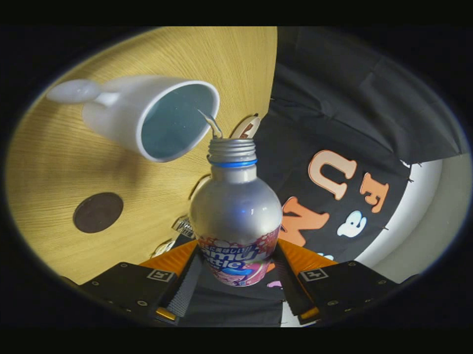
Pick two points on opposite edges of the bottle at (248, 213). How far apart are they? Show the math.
Actual span ≈ 6.3 cm
Opposite edges: (191, 201), (281, 221)
Span in pixels = √((281 - 191)² + (221 - 201)²) = 92 px
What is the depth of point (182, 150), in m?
0.143
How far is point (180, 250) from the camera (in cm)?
11.3
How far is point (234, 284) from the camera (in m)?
0.122
